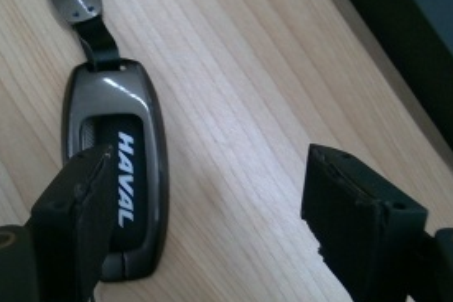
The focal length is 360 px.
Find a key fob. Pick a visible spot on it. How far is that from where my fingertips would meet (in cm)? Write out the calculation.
Where the fingertips would meet: pixel (207, 170), depth ≈ 11.2 cm
Key fob: pixel (112, 116), depth ≈ 14.1 cm
Forward = object depth − fingertip depth = 14.1 − 11.2 = 2.9 cm
Right of the fingertips ≈ -3.5 cm
Down from the fingertips ≈ -2.0 cm
Distance = √(forward² + right² + down²) = √(2.9² + (-3.5)² + (-2.0)²) = 5.0 cm
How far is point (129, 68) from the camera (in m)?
0.143
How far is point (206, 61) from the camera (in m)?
0.164
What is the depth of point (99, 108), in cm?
14.1
